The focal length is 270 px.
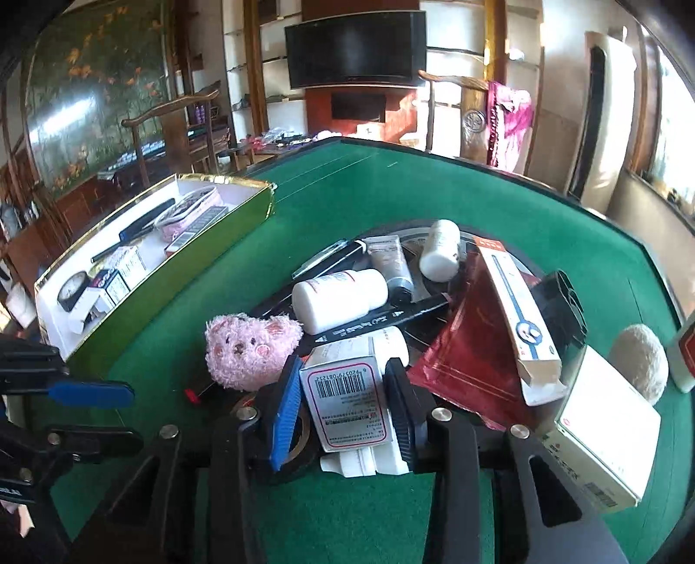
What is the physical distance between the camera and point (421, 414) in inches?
3.07

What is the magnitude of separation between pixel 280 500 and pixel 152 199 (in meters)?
0.449

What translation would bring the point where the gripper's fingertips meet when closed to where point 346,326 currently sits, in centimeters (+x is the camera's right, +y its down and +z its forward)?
(0.0, -1.6, 3.9)

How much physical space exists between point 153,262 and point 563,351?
1.312ft

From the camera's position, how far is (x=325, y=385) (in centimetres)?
10.8

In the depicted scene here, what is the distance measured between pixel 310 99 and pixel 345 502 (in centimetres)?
269.8

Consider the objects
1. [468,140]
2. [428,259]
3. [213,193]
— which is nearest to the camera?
[428,259]

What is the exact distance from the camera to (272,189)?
301mm

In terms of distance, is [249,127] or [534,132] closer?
[534,132]

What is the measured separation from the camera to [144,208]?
0.327m

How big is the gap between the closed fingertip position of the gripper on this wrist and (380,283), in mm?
74

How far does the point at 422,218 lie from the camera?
1.002ft

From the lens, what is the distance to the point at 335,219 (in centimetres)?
30.6

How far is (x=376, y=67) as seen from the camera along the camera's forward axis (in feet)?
4.844

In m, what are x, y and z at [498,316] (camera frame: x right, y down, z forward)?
(0.099, 0.014, 0.153)

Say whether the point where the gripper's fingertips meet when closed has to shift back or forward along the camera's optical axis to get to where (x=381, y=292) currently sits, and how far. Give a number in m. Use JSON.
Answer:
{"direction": "forward", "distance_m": 0.054}

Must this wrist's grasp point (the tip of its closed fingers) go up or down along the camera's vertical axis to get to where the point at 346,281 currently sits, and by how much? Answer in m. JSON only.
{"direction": "up", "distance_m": 0.045}

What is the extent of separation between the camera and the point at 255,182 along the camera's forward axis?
307 mm

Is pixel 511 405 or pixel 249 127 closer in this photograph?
pixel 511 405

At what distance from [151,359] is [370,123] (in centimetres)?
234.6

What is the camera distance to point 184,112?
0.786 meters

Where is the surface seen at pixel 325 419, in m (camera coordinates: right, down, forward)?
(-0.008, 0.055, 0.108)

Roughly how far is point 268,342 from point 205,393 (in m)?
0.059

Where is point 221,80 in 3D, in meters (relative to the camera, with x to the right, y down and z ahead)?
(-1.388, -2.432, 2.056)

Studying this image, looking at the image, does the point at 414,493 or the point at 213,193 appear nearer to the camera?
the point at 414,493

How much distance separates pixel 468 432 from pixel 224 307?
0.201 metres

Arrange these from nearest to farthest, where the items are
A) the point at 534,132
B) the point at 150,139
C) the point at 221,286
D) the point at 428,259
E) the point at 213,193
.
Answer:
the point at 428,259 → the point at 221,286 → the point at 213,193 → the point at 534,132 → the point at 150,139
